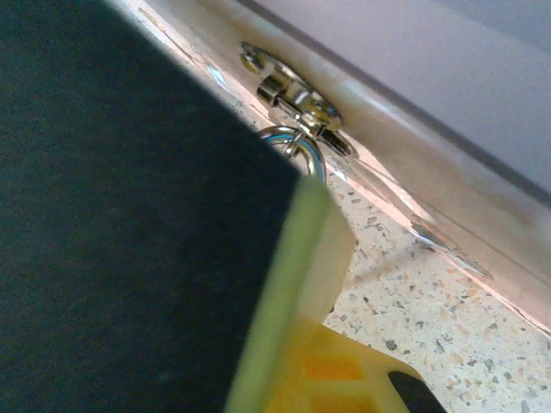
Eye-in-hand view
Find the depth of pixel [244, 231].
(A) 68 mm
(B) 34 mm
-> B
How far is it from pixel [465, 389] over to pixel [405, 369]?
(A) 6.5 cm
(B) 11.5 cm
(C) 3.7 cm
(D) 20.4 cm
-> A
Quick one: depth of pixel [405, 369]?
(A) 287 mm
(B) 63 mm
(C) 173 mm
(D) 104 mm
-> B
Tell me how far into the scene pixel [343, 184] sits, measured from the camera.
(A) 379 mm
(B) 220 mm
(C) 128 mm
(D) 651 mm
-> C
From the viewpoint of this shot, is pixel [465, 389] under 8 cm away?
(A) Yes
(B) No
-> B
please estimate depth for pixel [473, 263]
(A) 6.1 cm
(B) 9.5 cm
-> B
